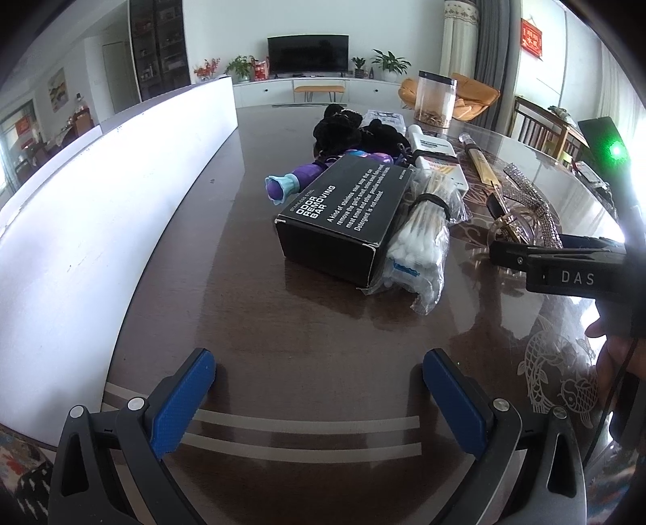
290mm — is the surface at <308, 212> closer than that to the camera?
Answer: yes
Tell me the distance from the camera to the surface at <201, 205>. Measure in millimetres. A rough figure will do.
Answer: 197mm
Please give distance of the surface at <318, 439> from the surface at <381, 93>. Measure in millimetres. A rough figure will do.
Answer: 2885mm
